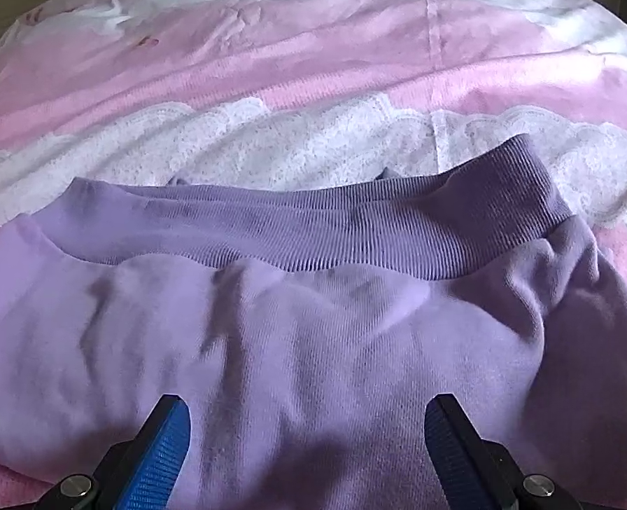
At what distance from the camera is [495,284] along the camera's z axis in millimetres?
187

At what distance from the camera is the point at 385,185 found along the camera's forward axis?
0.246 m

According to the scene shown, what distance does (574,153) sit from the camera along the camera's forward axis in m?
0.265

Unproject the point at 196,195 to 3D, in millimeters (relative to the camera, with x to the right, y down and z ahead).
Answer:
(-72, -37, 259)

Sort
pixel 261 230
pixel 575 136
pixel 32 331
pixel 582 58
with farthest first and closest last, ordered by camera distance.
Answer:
1. pixel 582 58
2. pixel 575 136
3. pixel 261 230
4. pixel 32 331

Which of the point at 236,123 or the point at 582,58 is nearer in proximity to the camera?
the point at 236,123

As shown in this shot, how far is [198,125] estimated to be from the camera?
0.988 feet

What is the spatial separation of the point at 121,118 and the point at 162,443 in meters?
0.308

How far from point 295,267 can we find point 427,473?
0.390 ft

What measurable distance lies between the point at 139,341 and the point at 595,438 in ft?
0.575

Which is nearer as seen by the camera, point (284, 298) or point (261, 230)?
point (284, 298)

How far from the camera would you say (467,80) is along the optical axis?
32.6cm

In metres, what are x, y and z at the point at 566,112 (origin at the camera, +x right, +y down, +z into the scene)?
(0.212, -0.124, 0.304)

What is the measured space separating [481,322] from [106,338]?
0.508 feet

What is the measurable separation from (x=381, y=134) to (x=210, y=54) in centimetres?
25.6

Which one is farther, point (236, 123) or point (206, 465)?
point (236, 123)

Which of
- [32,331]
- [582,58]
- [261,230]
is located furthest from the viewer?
[582,58]

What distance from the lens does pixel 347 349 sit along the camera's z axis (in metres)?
0.144

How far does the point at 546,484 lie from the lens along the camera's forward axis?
0.068 meters

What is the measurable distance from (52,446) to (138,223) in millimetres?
148

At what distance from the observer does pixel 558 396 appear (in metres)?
0.139

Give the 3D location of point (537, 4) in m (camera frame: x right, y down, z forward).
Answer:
(0.353, -0.406, 0.533)

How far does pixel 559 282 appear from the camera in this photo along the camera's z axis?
0.568 ft
